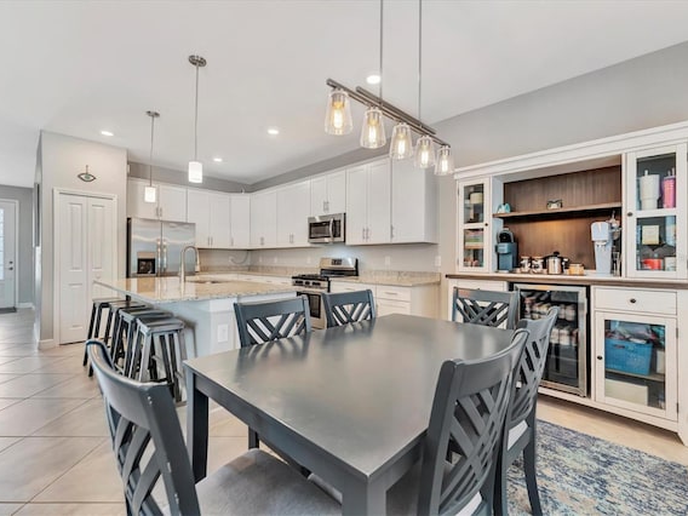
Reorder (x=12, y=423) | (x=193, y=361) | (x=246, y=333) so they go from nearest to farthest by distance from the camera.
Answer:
(x=193, y=361), (x=246, y=333), (x=12, y=423)

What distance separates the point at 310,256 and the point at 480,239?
9.90 feet

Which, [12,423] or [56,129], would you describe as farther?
[56,129]

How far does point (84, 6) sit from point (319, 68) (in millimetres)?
1620

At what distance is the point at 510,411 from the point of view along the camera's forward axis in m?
1.19

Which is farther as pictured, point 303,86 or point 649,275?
point 303,86

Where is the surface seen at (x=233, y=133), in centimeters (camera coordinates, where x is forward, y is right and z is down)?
(423, -142, -158)

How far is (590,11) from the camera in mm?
2229

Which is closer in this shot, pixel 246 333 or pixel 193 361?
pixel 193 361

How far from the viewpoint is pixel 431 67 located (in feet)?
9.22

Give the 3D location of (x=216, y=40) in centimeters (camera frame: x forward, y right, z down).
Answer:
(243, -94, -160)

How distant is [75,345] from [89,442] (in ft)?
9.34

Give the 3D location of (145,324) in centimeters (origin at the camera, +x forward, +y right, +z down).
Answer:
(243, -147, 49)

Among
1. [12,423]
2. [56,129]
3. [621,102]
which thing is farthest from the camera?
[56,129]

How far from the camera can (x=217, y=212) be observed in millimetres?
6060

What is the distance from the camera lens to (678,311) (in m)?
2.22

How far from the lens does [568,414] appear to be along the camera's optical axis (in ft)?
8.64

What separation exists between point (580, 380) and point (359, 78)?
9.99 feet

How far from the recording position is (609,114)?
285cm

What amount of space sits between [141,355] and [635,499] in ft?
10.5

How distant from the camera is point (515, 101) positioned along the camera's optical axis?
335cm

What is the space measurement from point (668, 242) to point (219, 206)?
5924 millimetres

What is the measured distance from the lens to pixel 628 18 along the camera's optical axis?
2.30m
